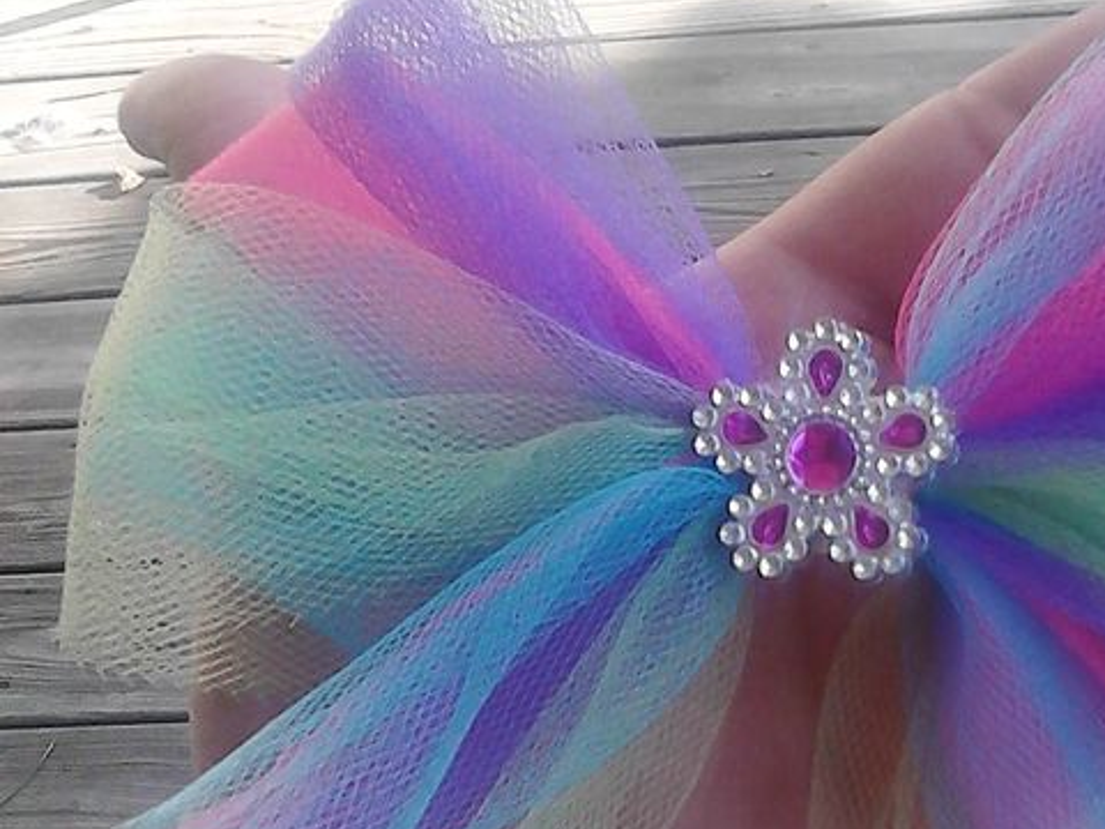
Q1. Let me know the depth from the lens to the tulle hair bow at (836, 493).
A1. approximately 31.3 cm

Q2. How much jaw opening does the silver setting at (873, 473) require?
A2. approximately 2.9 cm

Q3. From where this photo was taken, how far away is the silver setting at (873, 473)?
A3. approximately 31.2 cm

